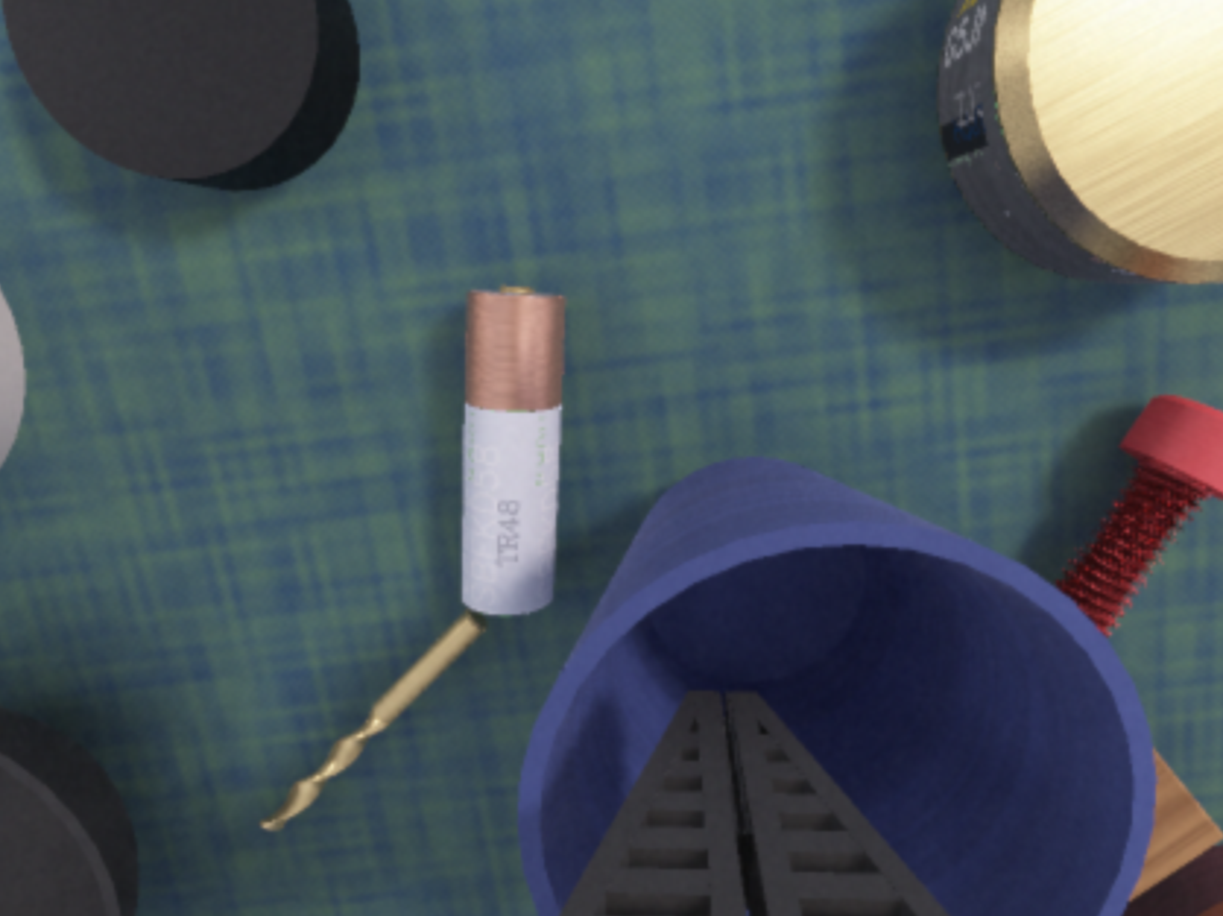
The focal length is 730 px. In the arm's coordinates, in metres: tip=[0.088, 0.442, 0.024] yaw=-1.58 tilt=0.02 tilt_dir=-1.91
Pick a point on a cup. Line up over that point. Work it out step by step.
Cup: pixel (879, 697)
Spot straight below the gripper: (695, 559)
Error right in the image: about 0.039 m
Error up in the image: about -0.023 m
Image right, in the arm's axes = (cos(yaw), sin(yaw)) = (cos(-1.58), sin(-1.58)) = (-0.009, -1.000)
Image up, in the arm's axes = (-sin(yaw), cos(yaw)) = (1.000, -0.009)
Move = error right * image right + error up * image up = 0.039 * (-0.009, -1.000) + (-0.023) * (1.000, -0.009) = (-0.023, -0.039) m
Goal = tip + move = (0.088, 0.442) + (-0.023, -0.039) = (0.065, 0.403) m
Distance to move = sqrt((-0.023)^2 + (-0.039)^2) = 0.045 m
Lined up already (within 0.02 m)? 0.045 >= 0.02, so no
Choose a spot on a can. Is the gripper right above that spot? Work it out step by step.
Can: pixel (1212, 33)
Spot straight below the gripper: (695, 559)
Error right in the image: about 0.084 m
Error up in the image: about 0.109 m
Image right, in the arm's axes = (cos(yaw), sin(yaw)) = (cos(-1.58), sin(-1.58)) = (-0.009, -1.000)
Image up, in the arm's axes = (-sin(yaw), cos(yaw)) = (1.000, -0.009)
Move = error right * image right + error up * image up = 0.084 * (-0.009, -1.000) + 0.109 * (1.000, -0.009) = (0.108, -0.085) m
Goal = tip + move = (0.088, 0.442) + (0.108, -0.085) = (0.196, 0.357) m
Distance to move = sqrt(0.108^2 + (-0.085)^2) = 0.137 m
Lined up (within 0.02 m)? 0.137 >= 0.02, so no
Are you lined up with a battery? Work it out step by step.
Battery: pixel (510, 449)
Spot straight below the gripper: (695, 559)
Error right in the image: about -0.041 m
Error up in the image: about 0.031 m
Image right, in the arm's axes = (cos(yaw), sin(yaw)) = (cos(-1.58), sin(-1.58)) = (-0.009, -1.000)
Image up, in the arm's axes = (-sin(yaw), cos(yaw)) = (1.000, -0.009)
Move = error right * image right + error up * image up = -0.041 * (-0.009, -1.000) + 0.031 * (1.000, -0.009) = (0.031, 0.041) m
Goal = tip + move = (0.088, 0.442) + (0.031, 0.041) = (0.119, 0.483) m
Distance to move = sqrt(0.031^2 + 0.041^2) = 0.051 m
Lined up (within 0.02 m)? 0.051 >= 0.02, so no
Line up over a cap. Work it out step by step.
Cap: pixel (177, 19)
Spot straight below the gripper: (695, 559)
Error right in the image: about -0.102 m
Error up in the image: about 0.112 m
Image right, in the arm's axes = (cos(yaw), sin(yaw)) = (cos(-1.58), sin(-1.58)) = (-0.009, -1.000)
Image up, in the arm's axes = (-sin(yaw), cos(yaw)) = (1.000, -0.009)
Move = error right * image right + error up * image up = -0.102 * (-0.009, -1.000) + 0.112 * (1.000, -0.009) = (0.113, 0.101) m
Goal = tip + move = (0.088, 0.442) + (0.113, 0.101) = (0.201, 0.543) m
Distance to move = sqrt(0.113^2 + 0.101^2) = 0.152 m
Lined up already (within 0.02 m)? 0.152 >= 0.02, so no
